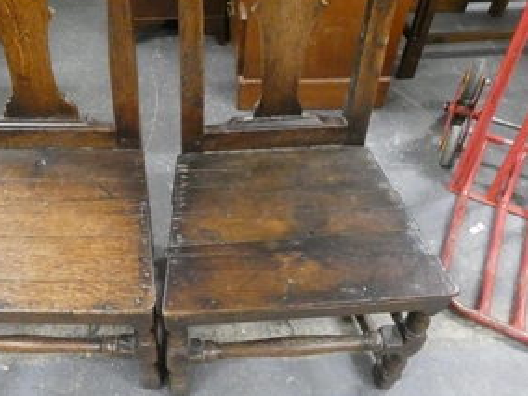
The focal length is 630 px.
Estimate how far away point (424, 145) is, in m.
1.759
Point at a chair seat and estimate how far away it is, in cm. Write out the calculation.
Pixel: (294, 240)
Edges: (171, 229), (435, 255)
Span in the image = √((435 − 171)² + (255 − 229)²) = 265 px
Actual span ≈ 44.6 cm
Distance from the camera = focal length × actual span ÷ span in the image = 630 × 44.6 ÷ 265 = 106.0 cm
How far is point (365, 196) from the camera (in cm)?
112.6
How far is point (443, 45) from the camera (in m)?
2.122
